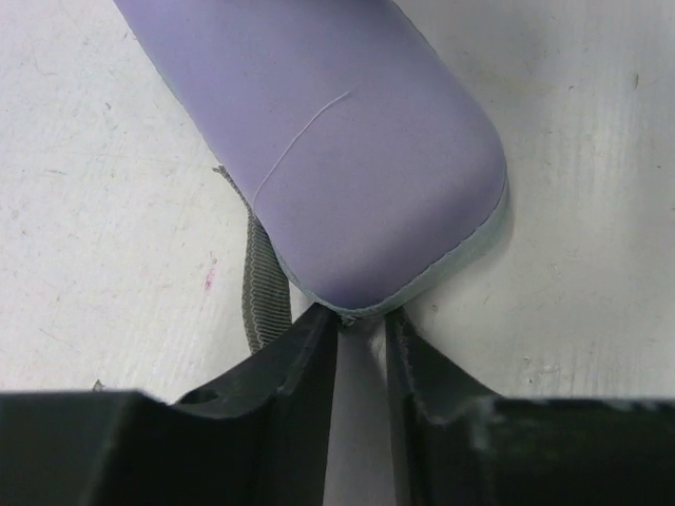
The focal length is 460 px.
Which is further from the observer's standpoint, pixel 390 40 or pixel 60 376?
pixel 60 376

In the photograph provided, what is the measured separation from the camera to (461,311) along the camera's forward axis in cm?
14.8

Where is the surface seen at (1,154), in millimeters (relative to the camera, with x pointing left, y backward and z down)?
(148, -213, -44)

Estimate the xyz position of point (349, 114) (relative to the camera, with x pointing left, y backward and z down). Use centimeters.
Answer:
(-0.3, -12.0, -3.6)

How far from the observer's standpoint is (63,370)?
173 millimetres

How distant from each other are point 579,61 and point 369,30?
93 mm

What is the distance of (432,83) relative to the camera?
0.120 metres

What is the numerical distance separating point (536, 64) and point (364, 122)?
0.309ft

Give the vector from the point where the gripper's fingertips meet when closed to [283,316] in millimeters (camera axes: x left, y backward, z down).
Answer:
(25, -6, 3)

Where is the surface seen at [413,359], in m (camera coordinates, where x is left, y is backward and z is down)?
(-0.016, -0.091, 0.022)

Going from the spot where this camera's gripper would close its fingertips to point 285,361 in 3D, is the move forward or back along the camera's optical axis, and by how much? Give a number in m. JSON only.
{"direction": "back", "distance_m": 0.056}

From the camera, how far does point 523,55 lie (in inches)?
6.76

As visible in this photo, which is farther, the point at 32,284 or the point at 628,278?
the point at 32,284

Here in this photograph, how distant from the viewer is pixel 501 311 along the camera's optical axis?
145mm

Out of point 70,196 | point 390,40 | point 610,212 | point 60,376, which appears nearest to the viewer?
point 390,40

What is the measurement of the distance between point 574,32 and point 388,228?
125 mm

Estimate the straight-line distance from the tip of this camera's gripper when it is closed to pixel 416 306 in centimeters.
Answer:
1.9

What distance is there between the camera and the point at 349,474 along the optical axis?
0.461 feet

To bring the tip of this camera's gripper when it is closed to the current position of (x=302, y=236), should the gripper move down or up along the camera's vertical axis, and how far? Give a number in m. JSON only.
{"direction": "up", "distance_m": 0.023}

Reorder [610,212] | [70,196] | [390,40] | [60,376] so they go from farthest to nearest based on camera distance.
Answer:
[70,196] → [60,376] → [610,212] → [390,40]

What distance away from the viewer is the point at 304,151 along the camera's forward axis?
0.122 meters

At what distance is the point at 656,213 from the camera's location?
0.143m

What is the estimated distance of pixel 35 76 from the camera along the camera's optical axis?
8.81 inches

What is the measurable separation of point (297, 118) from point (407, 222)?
4.1cm

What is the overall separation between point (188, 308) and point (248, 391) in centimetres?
10.1

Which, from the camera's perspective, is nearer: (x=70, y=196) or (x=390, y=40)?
(x=390, y=40)

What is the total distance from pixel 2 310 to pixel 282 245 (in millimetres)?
134
